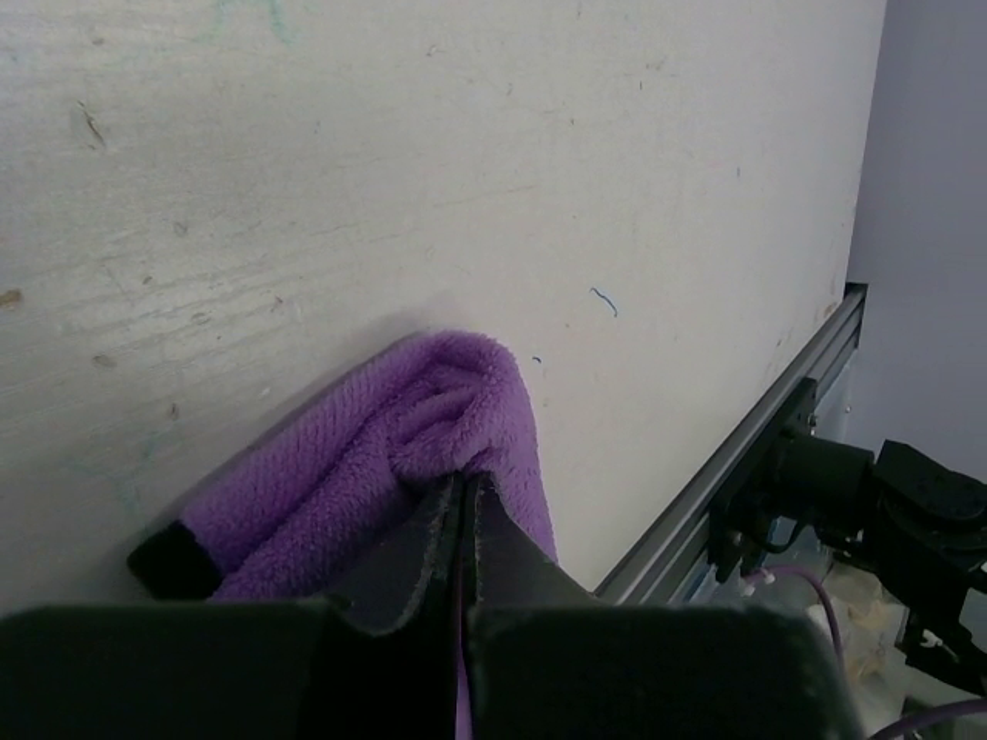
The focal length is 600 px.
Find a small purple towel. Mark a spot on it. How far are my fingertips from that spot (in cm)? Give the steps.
Where the fingertips would meet: pixel (470, 474), depth ≈ 14.8 cm
Small purple towel: pixel (437, 407), depth ≈ 14.0 cm
Ahead = object depth − fingertip depth = 14.0 − 14.8 = -0.8 cm
Right of the fingertips ≈ -0.7 cm
Down from the fingertips ≈ -1.7 cm
Total distance = √(ahead² + right² + down²) = √((-0.8)² + (-0.7)² + (-1.7)²) = 2.0 cm
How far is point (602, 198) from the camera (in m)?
0.213
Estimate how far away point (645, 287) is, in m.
0.253
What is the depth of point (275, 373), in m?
0.128
